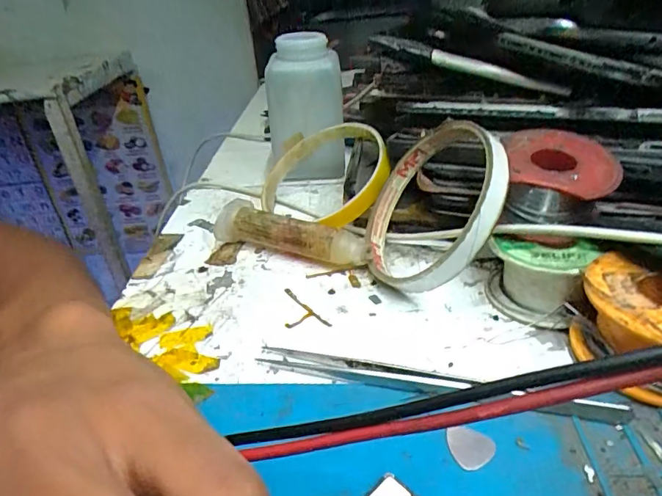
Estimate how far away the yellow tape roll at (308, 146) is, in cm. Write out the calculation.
Edges: (266, 174), (389, 174)
Actual size ≈ 7.5 cm
Apparent size = 389 − 266 = 123 px
Focal length ≈ 490 px
Depth = focal length × actual size / apparent size = 490 × 7.5 / 123 = 29.9 cm
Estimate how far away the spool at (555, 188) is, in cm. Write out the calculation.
Edges: (509, 179), (622, 179)
Actual size ≈ 4.9 cm
Apparent size = 622 − 509 = 113 px
Depth = focal length × actual size / apparent size = 490 × 4.9 / 113 = 21.2 cm
